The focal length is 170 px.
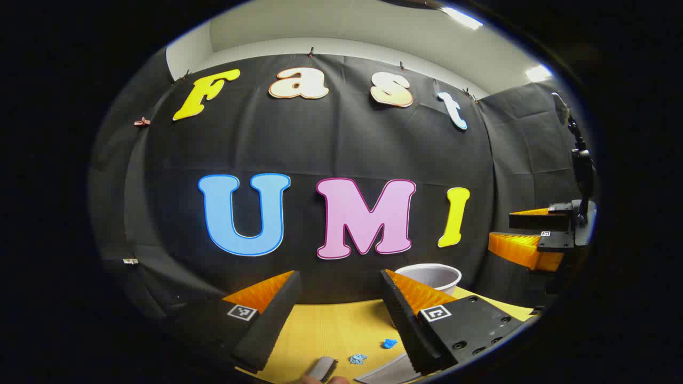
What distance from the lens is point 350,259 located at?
393mm

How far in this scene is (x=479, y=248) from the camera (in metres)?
0.472

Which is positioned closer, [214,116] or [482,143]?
[214,116]

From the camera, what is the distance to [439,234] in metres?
0.435

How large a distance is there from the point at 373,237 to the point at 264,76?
584 millimetres

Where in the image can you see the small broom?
(323, 368)

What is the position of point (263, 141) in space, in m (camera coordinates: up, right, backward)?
(0.142, -0.178, -0.344)

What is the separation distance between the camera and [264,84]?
1.108ft

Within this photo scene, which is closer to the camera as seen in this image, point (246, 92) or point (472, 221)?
point (246, 92)

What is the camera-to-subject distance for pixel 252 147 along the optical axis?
0.341 m

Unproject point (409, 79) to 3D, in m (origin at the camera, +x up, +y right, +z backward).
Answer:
(0.439, 0.228, -0.410)

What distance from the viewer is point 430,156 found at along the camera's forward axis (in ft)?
1.381

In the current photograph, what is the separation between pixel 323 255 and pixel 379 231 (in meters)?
0.150

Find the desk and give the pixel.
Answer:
[342,326]

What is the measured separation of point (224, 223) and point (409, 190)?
0.458 meters

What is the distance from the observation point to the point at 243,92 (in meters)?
0.331

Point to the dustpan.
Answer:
[387,374]

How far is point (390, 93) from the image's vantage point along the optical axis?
1.270 ft

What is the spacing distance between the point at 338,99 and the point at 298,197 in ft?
0.953
